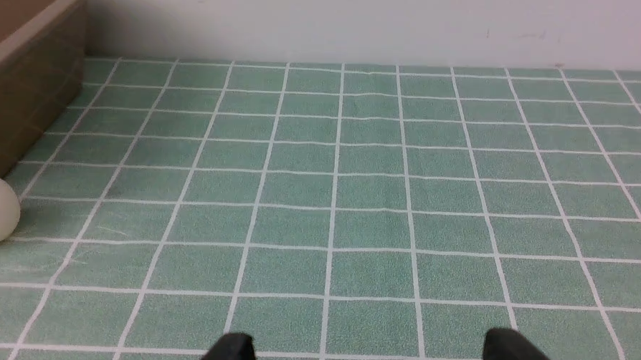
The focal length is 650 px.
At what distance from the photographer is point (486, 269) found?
1.169 feet

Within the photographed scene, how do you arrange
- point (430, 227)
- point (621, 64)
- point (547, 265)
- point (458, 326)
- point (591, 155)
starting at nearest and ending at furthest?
1. point (458, 326)
2. point (547, 265)
3. point (430, 227)
4. point (591, 155)
5. point (621, 64)

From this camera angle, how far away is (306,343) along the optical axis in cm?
31.2

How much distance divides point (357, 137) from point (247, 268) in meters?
0.16

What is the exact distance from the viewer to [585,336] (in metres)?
0.32

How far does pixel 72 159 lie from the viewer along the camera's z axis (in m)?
0.45

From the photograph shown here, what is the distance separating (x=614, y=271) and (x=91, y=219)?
30.4 cm

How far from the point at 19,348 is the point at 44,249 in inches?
2.88

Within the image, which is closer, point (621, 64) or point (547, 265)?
point (547, 265)

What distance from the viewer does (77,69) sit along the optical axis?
0.51 meters

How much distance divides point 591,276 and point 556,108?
0.662 ft

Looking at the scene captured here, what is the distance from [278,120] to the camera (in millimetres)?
498

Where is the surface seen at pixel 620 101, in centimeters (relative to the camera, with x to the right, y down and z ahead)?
(24.5, -6.4, 52.6)

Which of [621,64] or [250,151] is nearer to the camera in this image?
[250,151]

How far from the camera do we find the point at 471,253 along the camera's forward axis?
368 mm

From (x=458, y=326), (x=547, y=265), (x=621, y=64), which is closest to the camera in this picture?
(x=458, y=326)

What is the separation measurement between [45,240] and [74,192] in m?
0.05

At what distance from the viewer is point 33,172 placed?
1.431 feet

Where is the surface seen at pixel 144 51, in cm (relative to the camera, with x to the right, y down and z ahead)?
(-15.5, -11.3, 59.0)

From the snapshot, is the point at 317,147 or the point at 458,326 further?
the point at 317,147

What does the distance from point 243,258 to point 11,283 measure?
12.0cm

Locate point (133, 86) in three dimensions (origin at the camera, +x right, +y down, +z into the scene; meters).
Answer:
(-0.152, -0.076, 0.543)

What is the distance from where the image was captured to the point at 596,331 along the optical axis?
12.53 inches
